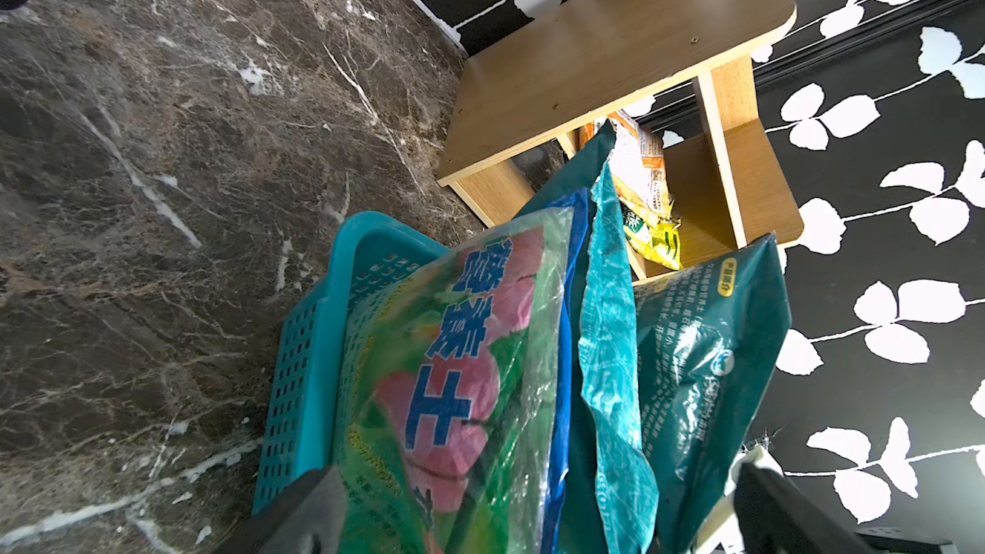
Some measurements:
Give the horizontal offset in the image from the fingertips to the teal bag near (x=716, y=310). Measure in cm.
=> Maybe 9.1 centimetres right.
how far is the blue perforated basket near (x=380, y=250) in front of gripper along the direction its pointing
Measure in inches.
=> Around 6.8 inches forward.
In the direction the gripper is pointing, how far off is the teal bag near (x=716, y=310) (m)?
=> Still 0.115 metres.
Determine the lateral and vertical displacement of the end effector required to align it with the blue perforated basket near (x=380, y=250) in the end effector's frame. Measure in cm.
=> It's 10.3 centimetres left and 2.6 centimetres down in the gripper's frame.
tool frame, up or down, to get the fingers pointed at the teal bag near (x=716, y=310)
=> In the gripper frame, pointing straight at the teal bag near (x=716, y=310) requires the gripper to move down.
